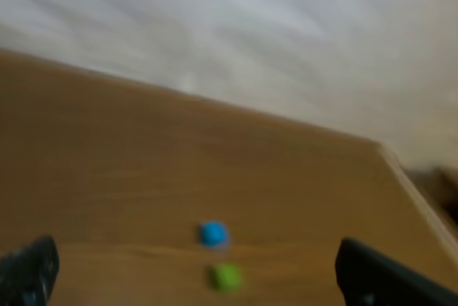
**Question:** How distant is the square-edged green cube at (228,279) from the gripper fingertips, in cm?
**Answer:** 29.5

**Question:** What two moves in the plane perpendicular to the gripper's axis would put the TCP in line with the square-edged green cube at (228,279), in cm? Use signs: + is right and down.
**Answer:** (3.0, 23.4)

